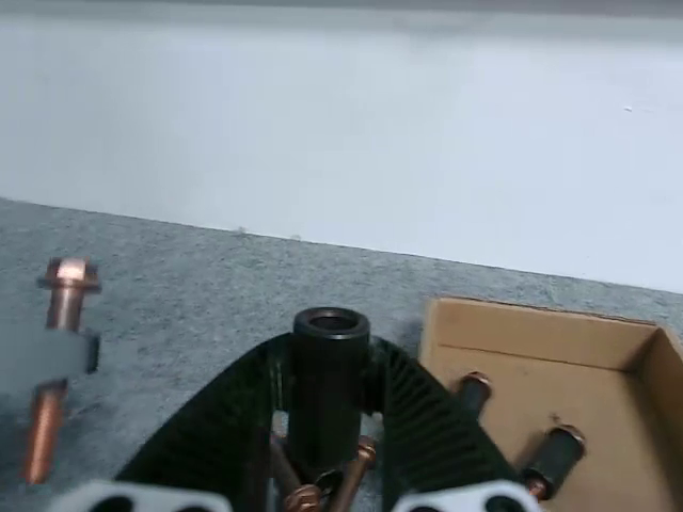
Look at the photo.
Which is at a greater distance from the camera, pixel column 618, row 448 or the black sleeve located at column 329, row 373?
a) the black sleeve located at column 329, row 373 b) pixel column 618, row 448

b)

Not the pixel distance, the real one: how far is the white wall located at column 342, row 140 from the black sleeve located at column 329, row 373?
a) 0.353 m b) 0.189 m

a)

How far from the camera would you say pixel column 361, row 65 is?
a) 0.823 m b) 0.199 m c) 0.404 m d) 0.098 m

c)

Tell me how far into the scene the white wall located at column 342, row 140 sits, measured from the camera.
a) 0.439 m b) 0.255 m

a)

